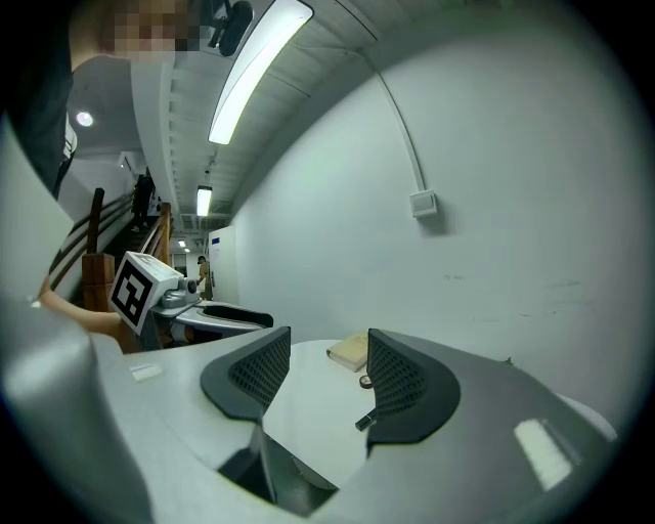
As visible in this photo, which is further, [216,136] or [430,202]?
[216,136]

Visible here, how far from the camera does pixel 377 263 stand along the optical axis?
0.67m

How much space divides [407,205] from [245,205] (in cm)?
236.7

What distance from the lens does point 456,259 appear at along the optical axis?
17.21 inches

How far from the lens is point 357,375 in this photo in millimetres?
471

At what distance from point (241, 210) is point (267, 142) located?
128.2 centimetres

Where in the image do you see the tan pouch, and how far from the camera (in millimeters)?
[350,351], 563 millimeters

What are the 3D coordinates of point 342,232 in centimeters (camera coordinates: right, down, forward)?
(8.2, -12.7, 80.8)

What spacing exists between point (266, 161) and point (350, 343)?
194.6 centimetres

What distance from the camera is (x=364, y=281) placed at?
28.26 inches

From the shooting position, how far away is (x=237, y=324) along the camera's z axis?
0.14 metres

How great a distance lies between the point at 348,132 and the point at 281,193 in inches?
30.63

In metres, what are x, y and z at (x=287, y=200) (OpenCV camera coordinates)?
(-0.331, -0.473, 1.224)

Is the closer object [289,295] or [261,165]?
[289,295]

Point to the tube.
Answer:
(363, 420)

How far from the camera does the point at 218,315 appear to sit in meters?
0.18

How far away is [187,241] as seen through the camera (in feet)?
12.34

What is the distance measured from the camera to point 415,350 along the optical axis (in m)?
0.06

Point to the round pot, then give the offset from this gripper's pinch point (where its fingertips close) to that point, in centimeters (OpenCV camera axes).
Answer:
(365, 383), offset (13.2, 35.2, 29.9)
